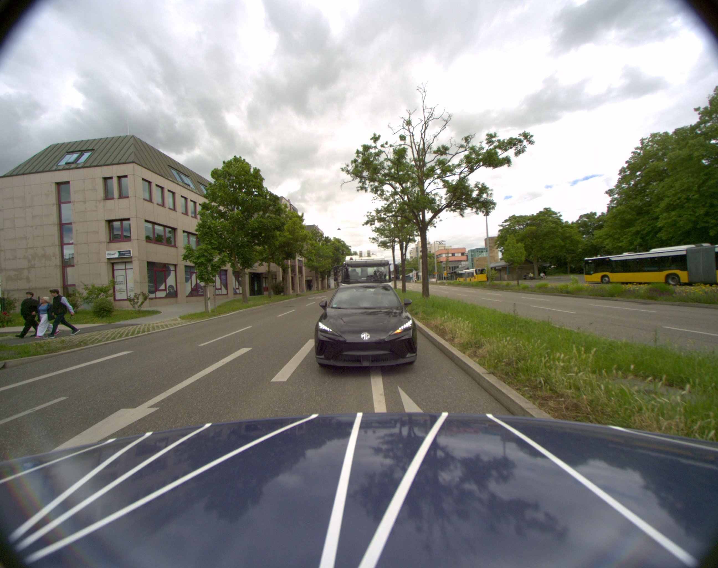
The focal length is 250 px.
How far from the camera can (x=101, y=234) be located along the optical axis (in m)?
19.4

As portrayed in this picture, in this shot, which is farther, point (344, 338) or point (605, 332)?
point (605, 332)

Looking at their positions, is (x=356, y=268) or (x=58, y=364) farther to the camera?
(x=356, y=268)

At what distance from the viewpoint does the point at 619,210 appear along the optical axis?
87.3 ft

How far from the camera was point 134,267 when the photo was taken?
19.1m

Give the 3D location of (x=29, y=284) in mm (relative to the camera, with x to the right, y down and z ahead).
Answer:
(-26299, -178, 20060)

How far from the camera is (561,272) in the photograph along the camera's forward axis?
2606 inches

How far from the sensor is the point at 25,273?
20058 millimetres

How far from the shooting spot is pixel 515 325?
684 cm

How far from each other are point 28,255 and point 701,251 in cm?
5062

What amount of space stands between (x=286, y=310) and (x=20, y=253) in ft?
75.1

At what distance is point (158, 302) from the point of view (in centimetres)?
2098

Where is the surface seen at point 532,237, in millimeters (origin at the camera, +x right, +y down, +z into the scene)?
(33483, -9479, 48986)

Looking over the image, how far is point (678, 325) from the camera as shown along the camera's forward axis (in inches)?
308

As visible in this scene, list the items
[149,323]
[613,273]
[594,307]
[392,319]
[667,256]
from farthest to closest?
[613,273]
[667,256]
[149,323]
[594,307]
[392,319]

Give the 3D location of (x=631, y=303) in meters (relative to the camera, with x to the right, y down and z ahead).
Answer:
(14.85, 0.92, 13.81)

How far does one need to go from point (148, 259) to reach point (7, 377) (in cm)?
1830

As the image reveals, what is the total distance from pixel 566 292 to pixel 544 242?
32993mm

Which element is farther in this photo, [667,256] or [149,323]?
[667,256]

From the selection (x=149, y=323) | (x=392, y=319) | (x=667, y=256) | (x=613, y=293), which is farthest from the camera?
(x=667, y=256)

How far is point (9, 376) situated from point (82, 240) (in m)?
21.0

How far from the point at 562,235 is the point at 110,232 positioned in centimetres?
5820

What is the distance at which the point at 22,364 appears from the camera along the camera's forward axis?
5.62 metres
